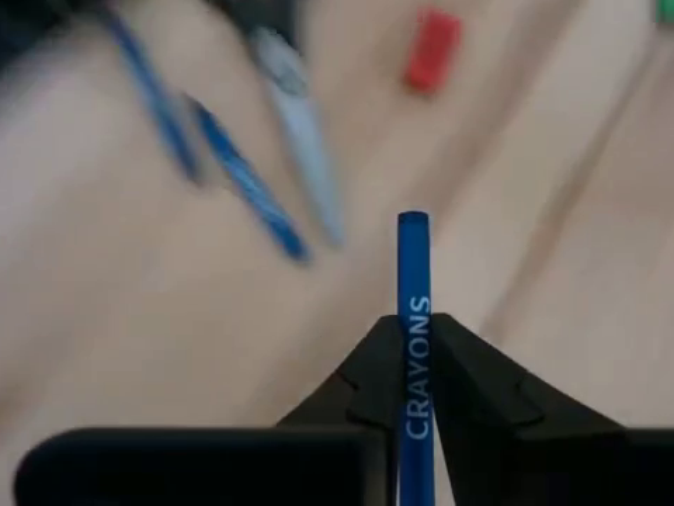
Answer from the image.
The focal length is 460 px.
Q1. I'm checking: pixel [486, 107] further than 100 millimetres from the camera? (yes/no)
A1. yes

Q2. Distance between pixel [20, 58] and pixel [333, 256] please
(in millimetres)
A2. 164 millimetres

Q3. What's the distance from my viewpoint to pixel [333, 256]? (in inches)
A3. 7.7 inches

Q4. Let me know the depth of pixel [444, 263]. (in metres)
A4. 0.198 metres

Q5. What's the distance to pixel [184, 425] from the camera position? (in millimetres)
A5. 175 millimetres

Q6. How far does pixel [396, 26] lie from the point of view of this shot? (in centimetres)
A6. 22.9 centimetres

